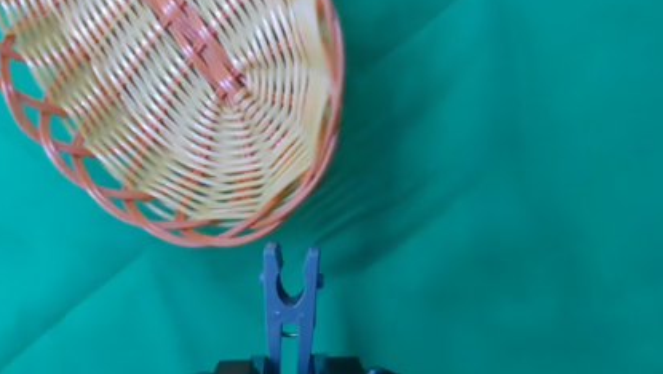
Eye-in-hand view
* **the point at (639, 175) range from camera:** 0.274 meters
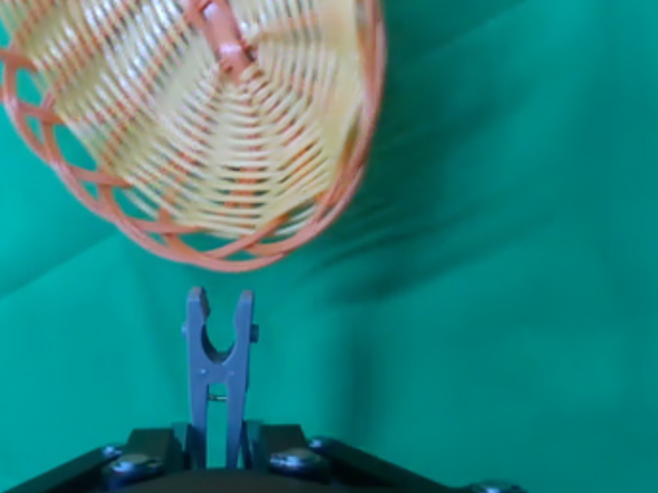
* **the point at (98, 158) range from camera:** 0.299 meters
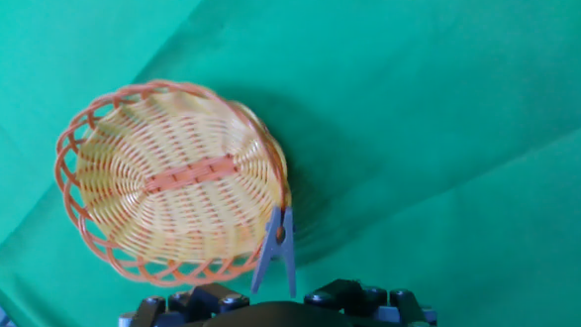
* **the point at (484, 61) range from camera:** 0.237 meters
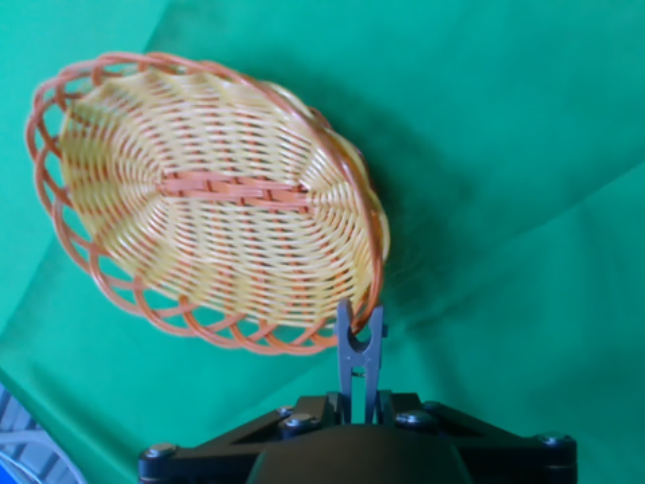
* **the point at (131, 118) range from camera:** 0.293 meters
